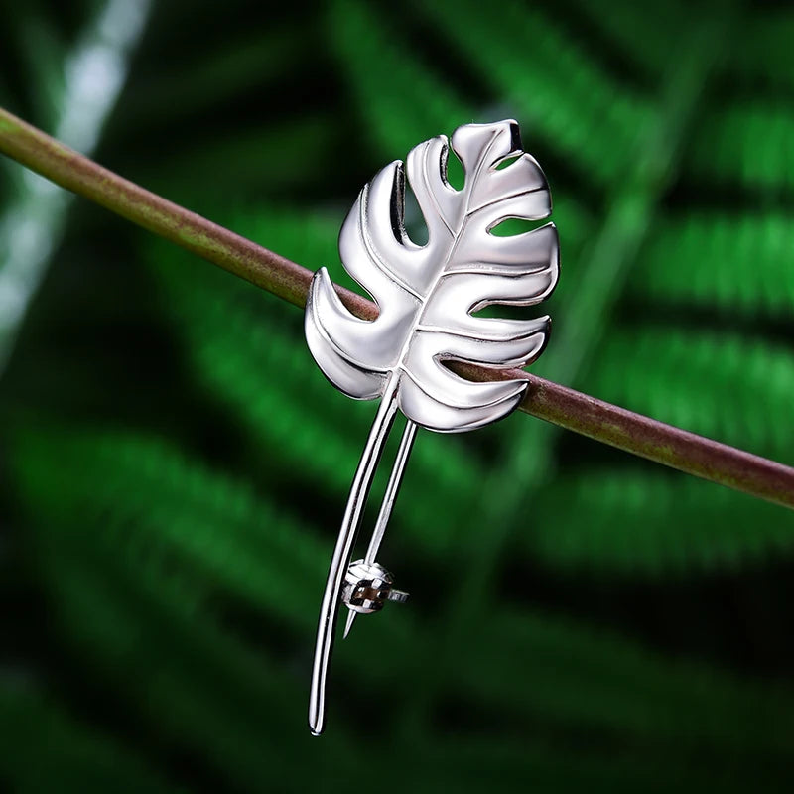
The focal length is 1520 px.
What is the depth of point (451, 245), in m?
0.12
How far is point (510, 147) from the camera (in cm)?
11.8
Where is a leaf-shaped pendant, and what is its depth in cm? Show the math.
Position in the image: (430, 324)
Endpoints: (311, 726), (489, 125)
Span in pixels = sqrt((489 - 311)**2 + (726 - 125)**2) = 627 px
Actual span ~ 5.0 cm
Distance from the camera = focal length * actual span / span in pixels = 1520 * 5.0 / 627 = 12.1 cm
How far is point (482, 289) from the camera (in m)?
0.12
